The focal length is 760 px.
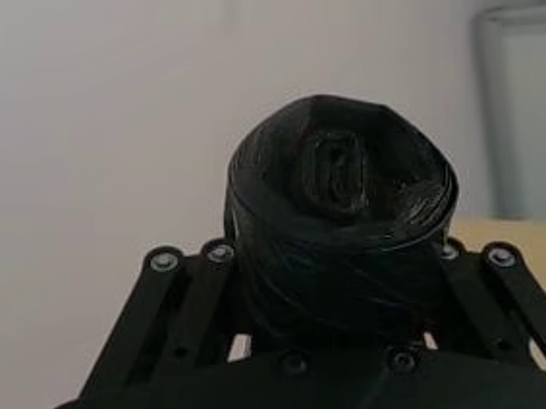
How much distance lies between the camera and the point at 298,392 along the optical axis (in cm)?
11.8

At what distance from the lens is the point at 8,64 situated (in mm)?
425

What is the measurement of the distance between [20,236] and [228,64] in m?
0.205

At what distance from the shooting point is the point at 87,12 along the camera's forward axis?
1.515ft

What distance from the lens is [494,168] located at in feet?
3.107

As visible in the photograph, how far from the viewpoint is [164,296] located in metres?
0.152

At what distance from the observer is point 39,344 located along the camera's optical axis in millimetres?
456

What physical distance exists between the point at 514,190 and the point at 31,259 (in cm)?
66.9

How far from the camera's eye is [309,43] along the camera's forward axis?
64.0cm

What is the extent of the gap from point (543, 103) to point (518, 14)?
0.360 ft

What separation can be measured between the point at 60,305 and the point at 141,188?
0.091 meters

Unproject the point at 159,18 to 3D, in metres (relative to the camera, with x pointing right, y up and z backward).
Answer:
(-0.076, 0.125, -0.506)

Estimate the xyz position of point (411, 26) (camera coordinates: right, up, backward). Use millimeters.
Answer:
(145, 187, -776)

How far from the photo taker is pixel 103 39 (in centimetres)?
47.2

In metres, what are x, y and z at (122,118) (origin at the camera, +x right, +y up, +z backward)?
(-0.095, 0.055, -0.490)

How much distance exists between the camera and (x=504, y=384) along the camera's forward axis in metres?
0.117

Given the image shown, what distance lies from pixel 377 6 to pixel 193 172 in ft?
0.951
